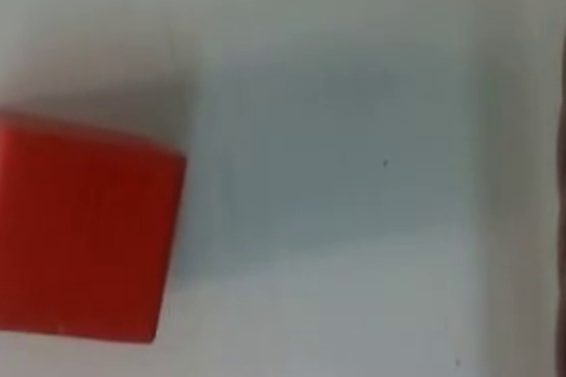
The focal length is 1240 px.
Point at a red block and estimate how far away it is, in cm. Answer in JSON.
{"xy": [72, 203], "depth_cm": 18.6}
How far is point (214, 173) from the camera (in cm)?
21.7
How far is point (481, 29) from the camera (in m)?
0.23
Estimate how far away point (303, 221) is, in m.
0.22
